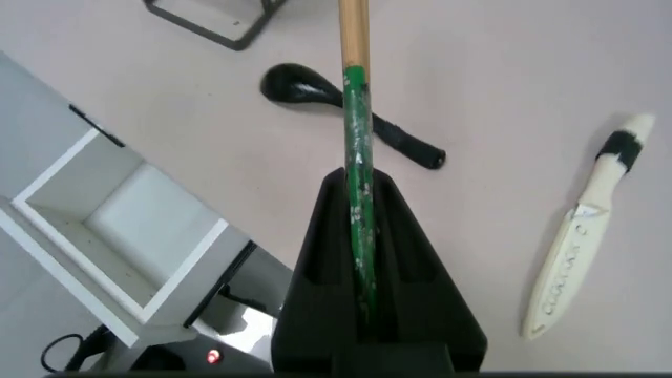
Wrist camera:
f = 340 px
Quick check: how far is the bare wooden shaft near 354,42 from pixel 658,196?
About 311 millimeters

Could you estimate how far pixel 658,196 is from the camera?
About 271 millimeters

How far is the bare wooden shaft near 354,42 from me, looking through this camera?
About 102 millimeters

